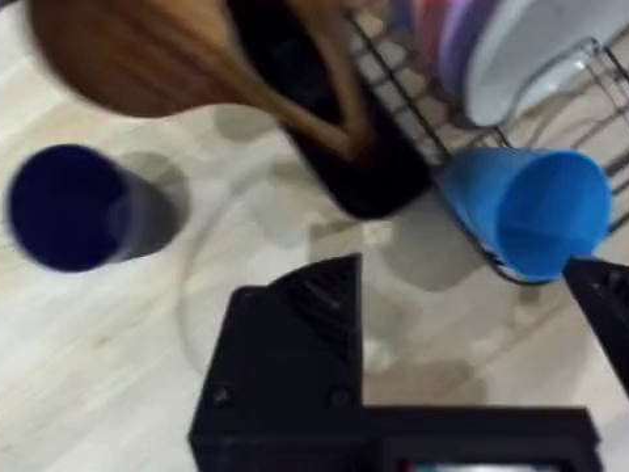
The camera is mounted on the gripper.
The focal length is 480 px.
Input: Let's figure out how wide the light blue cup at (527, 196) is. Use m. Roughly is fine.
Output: 0.09 m
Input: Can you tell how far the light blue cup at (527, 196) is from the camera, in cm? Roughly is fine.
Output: 35 cm
